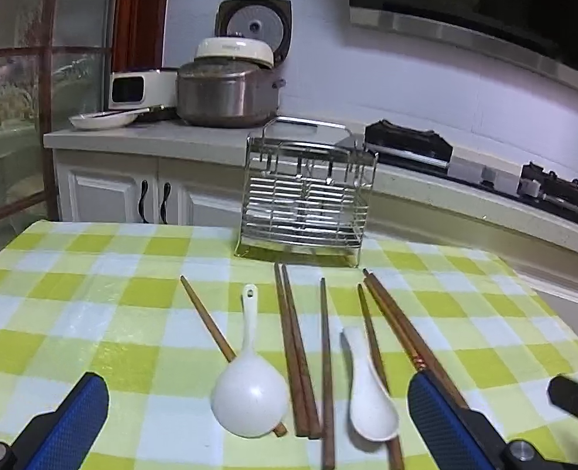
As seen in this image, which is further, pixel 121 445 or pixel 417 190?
pixel 417 190

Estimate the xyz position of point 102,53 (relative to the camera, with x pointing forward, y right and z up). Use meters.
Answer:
(1.117, -0.681, 0.713)

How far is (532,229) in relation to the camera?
0.549 meters

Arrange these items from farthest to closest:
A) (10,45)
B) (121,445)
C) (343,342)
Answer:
(10,45) > (343,342) > (121,445)

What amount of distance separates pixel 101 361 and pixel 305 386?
16.7cm

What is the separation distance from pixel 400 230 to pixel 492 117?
2.276 feet

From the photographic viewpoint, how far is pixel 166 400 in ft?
0.757

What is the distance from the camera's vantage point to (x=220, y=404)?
0.224 metres

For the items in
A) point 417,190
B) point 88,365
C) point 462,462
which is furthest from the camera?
point 417,190

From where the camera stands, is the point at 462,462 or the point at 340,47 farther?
the point at 340,47

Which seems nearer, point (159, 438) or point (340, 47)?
point (159, 438)

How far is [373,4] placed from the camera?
90.1cm

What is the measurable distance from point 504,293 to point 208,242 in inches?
17.09

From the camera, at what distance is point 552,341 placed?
35.7 cm

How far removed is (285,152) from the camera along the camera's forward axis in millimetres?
395

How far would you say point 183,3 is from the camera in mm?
1159

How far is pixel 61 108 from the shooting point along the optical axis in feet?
3.328

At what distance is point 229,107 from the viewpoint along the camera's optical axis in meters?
0.893

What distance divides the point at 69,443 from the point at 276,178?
0.363m

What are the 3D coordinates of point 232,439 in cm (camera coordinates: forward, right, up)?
(20.9, -3.6, -13.4)

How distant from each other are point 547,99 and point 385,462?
4.046 ft

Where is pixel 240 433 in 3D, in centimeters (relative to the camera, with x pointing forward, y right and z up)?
(21.3, -3.1, -13.1)

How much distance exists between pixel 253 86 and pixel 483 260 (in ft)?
2.279
